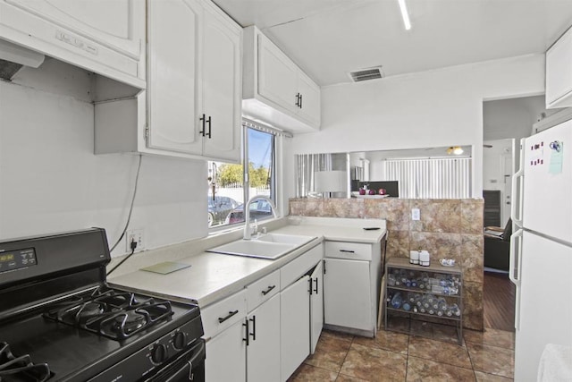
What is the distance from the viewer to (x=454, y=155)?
2.91 m

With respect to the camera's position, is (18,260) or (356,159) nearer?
(18,260)

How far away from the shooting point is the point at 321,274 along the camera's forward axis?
2.60 meters

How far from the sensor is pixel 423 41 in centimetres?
240

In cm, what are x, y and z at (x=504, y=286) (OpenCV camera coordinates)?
(274, 120, 394)

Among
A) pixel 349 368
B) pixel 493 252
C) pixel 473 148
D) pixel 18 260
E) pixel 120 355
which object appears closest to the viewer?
pixel 120 355

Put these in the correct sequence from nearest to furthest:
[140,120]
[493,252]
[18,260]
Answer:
[18,260], [140,120], [493,252]

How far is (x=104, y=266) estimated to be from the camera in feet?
4.54

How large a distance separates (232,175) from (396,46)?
5.48 ft

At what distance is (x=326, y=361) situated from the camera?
231cm

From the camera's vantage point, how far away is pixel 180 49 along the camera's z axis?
1.56 metres

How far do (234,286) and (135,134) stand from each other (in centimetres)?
80

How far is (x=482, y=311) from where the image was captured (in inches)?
110

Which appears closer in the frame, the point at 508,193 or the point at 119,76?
the point at 119,76

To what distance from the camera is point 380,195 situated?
124 inches

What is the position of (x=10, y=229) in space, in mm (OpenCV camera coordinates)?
(-1048, 146, 1191)

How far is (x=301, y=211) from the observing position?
138 inches

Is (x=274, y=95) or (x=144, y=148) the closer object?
(x=144, y=148)

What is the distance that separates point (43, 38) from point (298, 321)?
1940 millimetres

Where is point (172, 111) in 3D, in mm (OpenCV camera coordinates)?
(-545, -384, 1513)

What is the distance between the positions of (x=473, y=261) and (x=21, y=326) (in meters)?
3.14

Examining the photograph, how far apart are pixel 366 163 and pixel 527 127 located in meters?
2.84

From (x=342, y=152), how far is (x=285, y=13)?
1.61m
